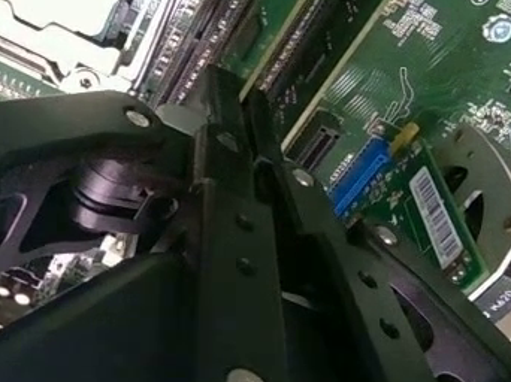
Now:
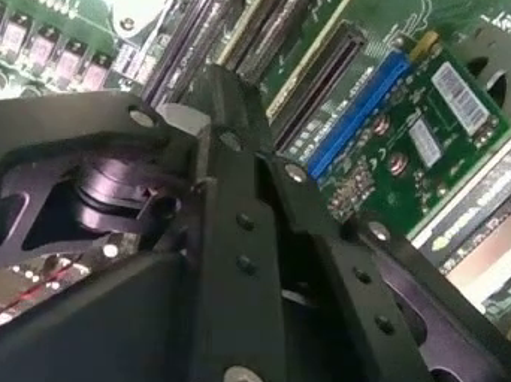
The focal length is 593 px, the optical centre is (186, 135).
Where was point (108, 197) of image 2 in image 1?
moved
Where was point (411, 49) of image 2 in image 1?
[393, 138]
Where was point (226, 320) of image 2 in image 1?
on the gripper
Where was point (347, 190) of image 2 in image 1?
hidden
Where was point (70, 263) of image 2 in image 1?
hidden
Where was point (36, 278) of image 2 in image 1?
hidden
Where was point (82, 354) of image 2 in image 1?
on the gripper
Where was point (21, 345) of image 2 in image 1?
on the gripper
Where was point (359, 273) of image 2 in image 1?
on the gripper
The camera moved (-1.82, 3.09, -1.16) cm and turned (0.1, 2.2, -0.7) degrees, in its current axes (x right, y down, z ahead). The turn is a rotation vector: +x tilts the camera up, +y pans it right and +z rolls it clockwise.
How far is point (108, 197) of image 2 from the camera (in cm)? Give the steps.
Match in image 1: it moved, so can't triangulate
Depth ≈ 11.0 cm
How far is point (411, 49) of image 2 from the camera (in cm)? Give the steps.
Match in image 1: (393, 138)
Lens distortion: small
Without the rotation = (393, 138) rotated by (-0.1, -2.2, 0.7) degrees = (368, 141)
Shift in y = 141 - 49 = 92 px
Pixels from centre = 141 - 135 = 6 px
Depth = (focal length × move down - pixels from centre × move ahead) / shift = (593 × 3.09 - 6 × (-1.16)) / 92 = (1832.37 - (-6.96)) / 92 = 1839.33 / 92 = 20.0 cm
